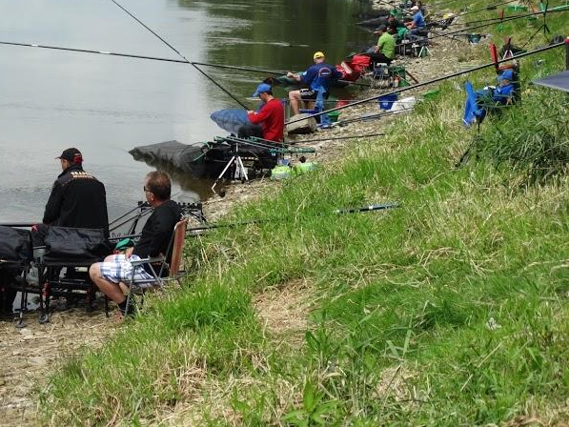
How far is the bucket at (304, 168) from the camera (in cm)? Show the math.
Endpoints: (292, 167), (316, 168)
Physical size ~ 28.9 cm
Apparent size = sqrt((316 - 292)**2 + (168 - 167)**2) = 24 px
Focal length ~ 980 px
Depth = focal length * physical size / apparent size = 980 * 28.9 / 24 = 1180.1 cm
